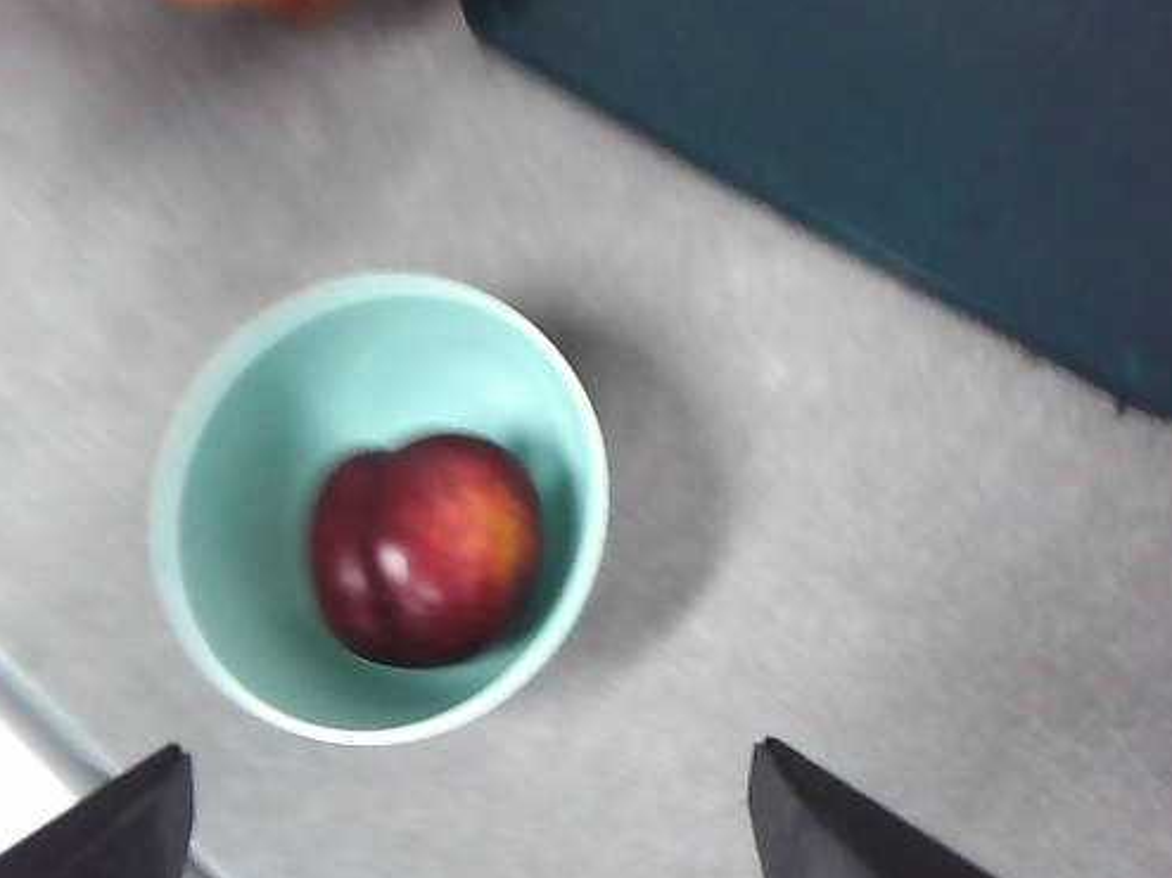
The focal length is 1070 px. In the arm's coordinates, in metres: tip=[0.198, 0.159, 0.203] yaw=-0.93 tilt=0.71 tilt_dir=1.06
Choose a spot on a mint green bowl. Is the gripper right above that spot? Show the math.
Mint green bowl: pixel (366, 359)
Going straight down, the gripper lands at: (685, 798)
Error right in the picture: about -0.083 m
Error up in the picture: about 0.124 m
Picture right, in the arm's axes = (cos(yaw), sin(yaw)) = (cos(-0.93), sin(-0.93)) = (0.598, -0.802)
Picture up, in the arm's axes = (-sin(yaw), cos(yaw)) = (0.802, 0.598)
Move = error right * picture right + error up * picture up = -0.083 * (0.598, -0.802) + 0.124 * (0.802, 0.598) = (0.050, 0.141) m
Goal = tip + move = (0.198, 0.159) + (0.050, 0.141) = (0.248, 0.300) m
Distance to move = sqrt(0.050^2 + 0.141^2) = 0.150 m
Lined up (within 0.02 m)? 0.150 >= 0.02, so no
